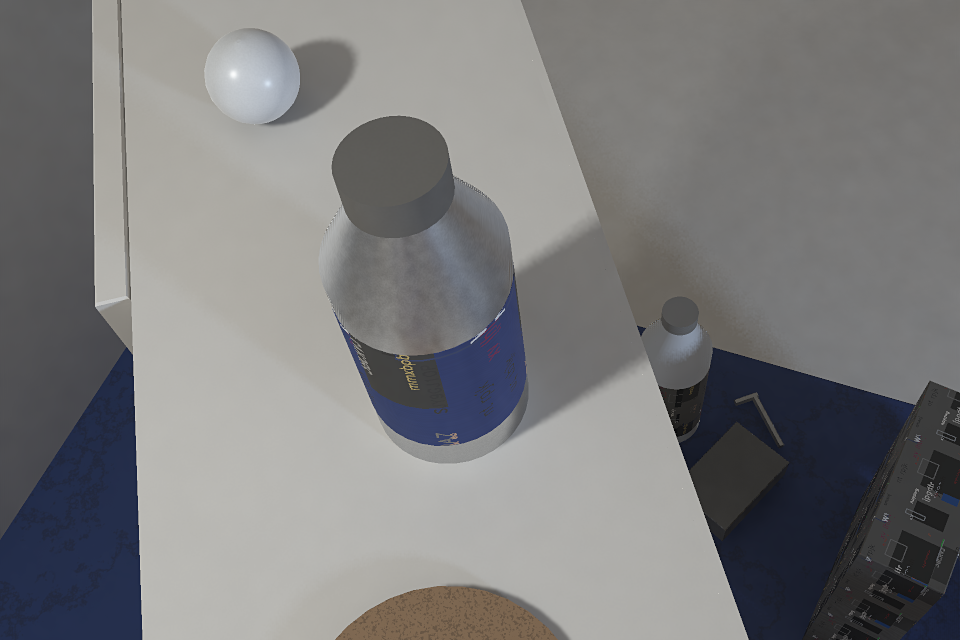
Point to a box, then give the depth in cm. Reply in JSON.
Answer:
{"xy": [735, 478], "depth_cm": 92.4}

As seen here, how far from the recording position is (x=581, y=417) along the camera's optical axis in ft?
1.159

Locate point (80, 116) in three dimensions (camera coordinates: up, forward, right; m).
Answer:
(0.189, 0.938, -0.371)

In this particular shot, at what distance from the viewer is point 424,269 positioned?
0.266 metres

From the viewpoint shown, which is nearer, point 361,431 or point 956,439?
point 361,431

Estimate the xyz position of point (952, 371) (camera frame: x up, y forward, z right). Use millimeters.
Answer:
(-95, 1867, 873)

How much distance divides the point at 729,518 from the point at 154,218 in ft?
2.105

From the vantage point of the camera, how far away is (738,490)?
91.8cm

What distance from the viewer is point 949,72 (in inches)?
88.42

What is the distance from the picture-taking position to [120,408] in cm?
106.3

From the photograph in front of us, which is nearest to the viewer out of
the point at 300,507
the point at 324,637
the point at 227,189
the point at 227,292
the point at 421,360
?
the point at 421,360

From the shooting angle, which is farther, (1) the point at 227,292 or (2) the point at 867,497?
(2) the point at 867,497

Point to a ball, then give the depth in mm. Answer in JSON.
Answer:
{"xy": [252, 76], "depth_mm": 412}

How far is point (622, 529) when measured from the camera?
331 millimetres

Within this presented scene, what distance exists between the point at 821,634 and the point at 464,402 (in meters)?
0.641

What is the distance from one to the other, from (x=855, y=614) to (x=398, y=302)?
2.051 feet

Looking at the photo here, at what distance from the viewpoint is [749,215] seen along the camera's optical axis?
2097 mm

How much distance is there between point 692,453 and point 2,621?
2.209 feet

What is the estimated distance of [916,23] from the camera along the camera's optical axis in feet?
7.655
